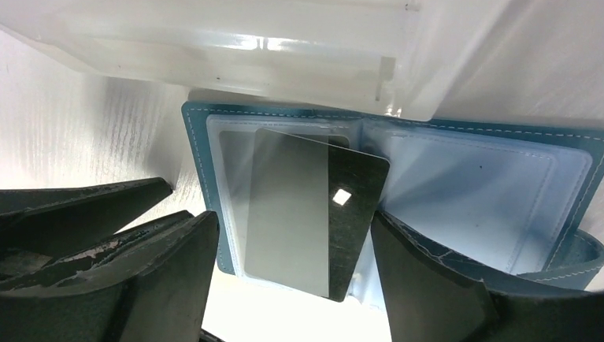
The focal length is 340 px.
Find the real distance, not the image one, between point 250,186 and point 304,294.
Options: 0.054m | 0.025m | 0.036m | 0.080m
0.080m
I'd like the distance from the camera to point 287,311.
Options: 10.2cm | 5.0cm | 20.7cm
20.7cm
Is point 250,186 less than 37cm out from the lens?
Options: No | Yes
Yes
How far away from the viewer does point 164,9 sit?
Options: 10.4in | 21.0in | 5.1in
5.1in
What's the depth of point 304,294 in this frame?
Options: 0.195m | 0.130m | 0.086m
0.195m
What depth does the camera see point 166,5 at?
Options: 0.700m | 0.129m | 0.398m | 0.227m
0.129m
